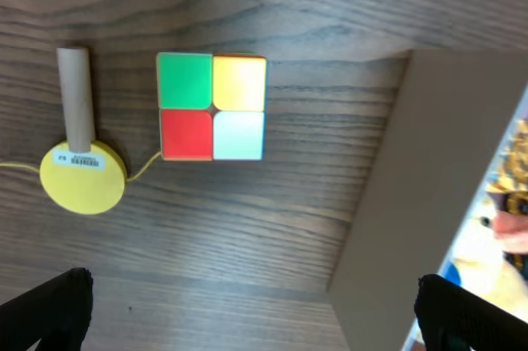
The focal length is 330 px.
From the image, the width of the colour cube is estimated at 48mm.
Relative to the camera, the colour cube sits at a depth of 152mm.
